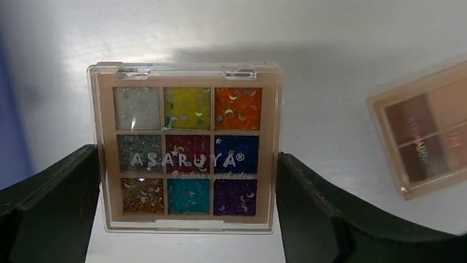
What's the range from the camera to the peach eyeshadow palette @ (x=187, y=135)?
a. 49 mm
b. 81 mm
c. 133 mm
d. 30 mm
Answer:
c
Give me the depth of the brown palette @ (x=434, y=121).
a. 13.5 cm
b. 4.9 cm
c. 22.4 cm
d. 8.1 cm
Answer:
c
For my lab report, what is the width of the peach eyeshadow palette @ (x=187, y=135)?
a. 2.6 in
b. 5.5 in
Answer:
a
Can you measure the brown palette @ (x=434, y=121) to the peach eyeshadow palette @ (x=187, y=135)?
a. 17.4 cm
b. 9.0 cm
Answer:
a
